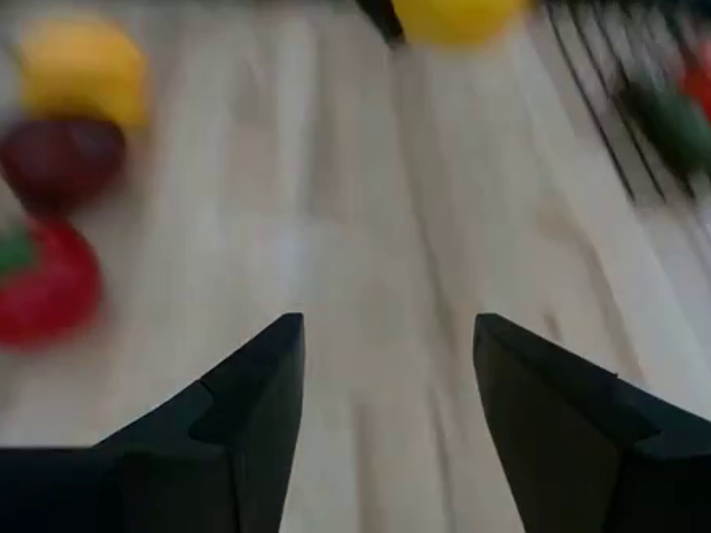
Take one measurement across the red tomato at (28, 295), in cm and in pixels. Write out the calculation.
Real size ≈ 5.6 cm
Endpoints: (11, 234), (42, 344)
Size in the image = sqrt((42 - 11)^2 + (344 - 234)^2) = 114 px
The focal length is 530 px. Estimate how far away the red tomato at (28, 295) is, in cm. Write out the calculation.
Depth = focal length * real size / size in the image = 530 * 5.6 / 114 = 26.0 cm
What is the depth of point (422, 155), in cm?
40.5
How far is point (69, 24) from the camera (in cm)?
35.6
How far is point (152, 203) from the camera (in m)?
0.356
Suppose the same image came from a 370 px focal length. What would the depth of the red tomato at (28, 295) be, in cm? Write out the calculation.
Depth = focal length * real size / size in the image = 370 * 5.6 / 114 = 18.2 cm
